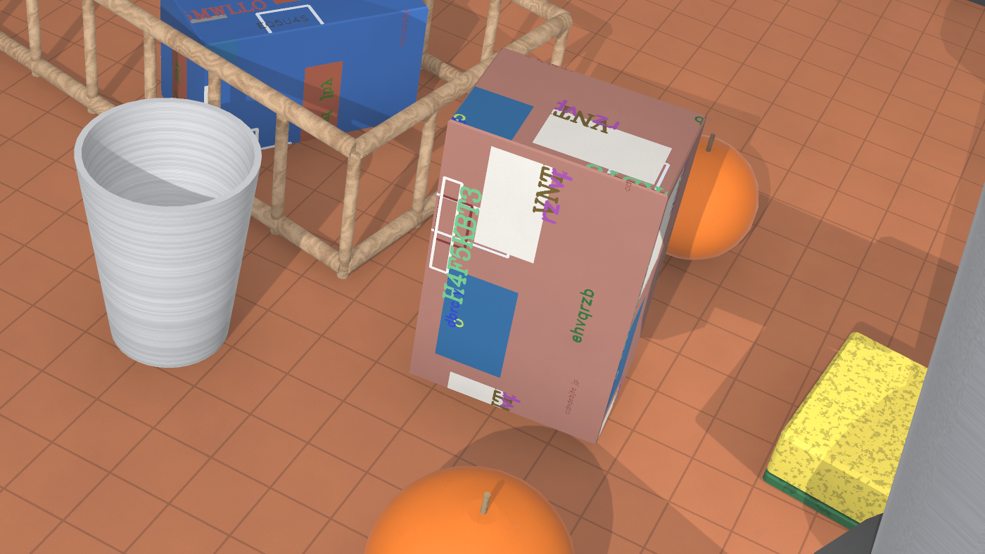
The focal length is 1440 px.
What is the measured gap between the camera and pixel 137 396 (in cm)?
65.2

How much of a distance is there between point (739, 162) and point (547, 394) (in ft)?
0.58

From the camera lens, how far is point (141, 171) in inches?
25.94

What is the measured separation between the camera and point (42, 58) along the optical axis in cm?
81.1

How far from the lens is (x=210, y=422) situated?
0.65m

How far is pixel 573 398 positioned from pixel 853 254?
0.757 ft

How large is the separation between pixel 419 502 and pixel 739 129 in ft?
1.38

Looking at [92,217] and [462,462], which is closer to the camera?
[92,217]

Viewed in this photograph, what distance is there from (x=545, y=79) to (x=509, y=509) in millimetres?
190

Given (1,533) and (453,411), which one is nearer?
(1,533)

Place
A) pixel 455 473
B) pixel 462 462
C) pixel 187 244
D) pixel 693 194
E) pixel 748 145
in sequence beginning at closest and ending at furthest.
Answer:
pixel 455 473 < pixel 187 244 < pixel 462 462 < pixel 693 194 < pixel 748 145

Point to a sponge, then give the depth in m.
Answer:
[849,433], 0.653 m

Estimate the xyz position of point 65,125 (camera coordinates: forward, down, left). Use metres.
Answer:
(0.787, -0.083, 0.233)

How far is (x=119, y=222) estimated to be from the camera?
1.962 ft

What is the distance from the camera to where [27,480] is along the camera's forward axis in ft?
2.00

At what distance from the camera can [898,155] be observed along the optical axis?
88.2 centimetres

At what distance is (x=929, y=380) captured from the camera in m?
0.30

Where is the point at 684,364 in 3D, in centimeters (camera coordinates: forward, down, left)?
(71.9, 4.4, -9.6)
